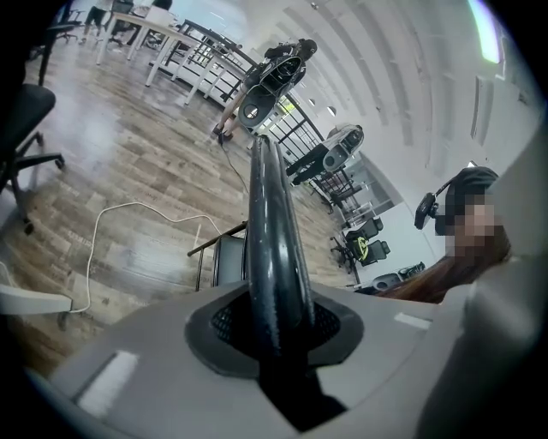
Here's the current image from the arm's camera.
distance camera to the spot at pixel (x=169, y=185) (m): 0.73
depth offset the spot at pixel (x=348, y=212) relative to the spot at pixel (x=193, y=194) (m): 4.13
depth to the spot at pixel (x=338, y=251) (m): 2.70
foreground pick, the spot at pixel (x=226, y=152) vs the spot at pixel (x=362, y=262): spot at pixel (x=226, y=152)
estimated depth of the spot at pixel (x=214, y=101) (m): 1.74
